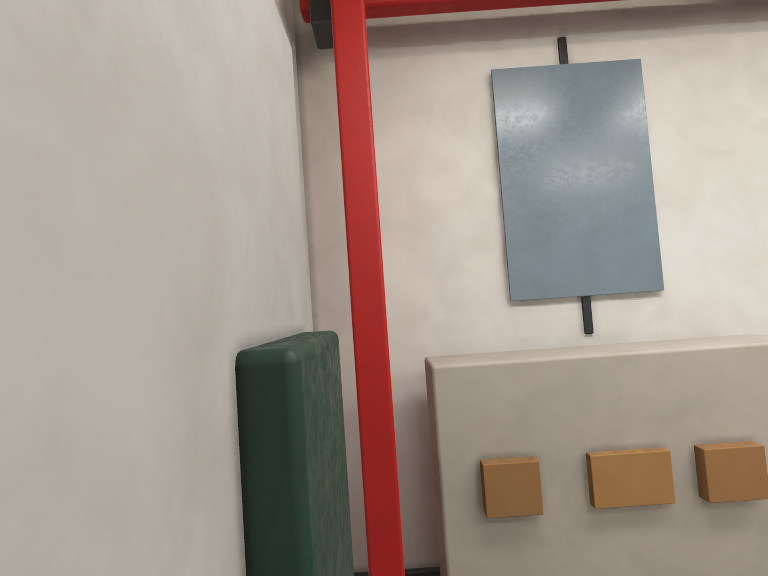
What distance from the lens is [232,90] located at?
0.898 m

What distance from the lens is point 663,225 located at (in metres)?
2.816

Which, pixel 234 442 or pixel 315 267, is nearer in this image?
pixel 234 442

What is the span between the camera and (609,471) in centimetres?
210.7

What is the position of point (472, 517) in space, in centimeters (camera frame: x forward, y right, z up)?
(214.9, 44.8, -116.1)

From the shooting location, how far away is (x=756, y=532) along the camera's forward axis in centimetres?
213.8

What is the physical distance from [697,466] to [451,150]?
225.5 centimetres

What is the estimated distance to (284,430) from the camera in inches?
31.23

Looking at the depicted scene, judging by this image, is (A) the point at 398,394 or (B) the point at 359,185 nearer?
(B) the point at 359,185

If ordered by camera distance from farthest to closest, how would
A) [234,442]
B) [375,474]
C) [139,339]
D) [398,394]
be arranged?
[398,394] → [375,474] → [234,442] → [139,339]

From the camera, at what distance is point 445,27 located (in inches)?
113.69

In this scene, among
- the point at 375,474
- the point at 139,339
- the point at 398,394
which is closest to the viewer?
the point at 139,339

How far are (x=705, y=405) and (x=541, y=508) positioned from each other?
997mm

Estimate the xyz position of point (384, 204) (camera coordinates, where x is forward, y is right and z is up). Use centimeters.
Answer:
(283.3, 0.3, 55.7)

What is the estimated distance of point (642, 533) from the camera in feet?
7.023

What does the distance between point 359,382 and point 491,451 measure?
760 millimetres

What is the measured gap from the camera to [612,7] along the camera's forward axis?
288.7 cm

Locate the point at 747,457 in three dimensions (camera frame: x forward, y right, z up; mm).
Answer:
(2087, 1785, -832)

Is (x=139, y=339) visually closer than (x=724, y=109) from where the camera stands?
Yes

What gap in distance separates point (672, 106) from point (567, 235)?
1.148 meters

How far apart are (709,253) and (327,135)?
2.652m

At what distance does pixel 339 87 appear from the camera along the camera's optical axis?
221.7cm

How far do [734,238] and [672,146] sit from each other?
0.731m
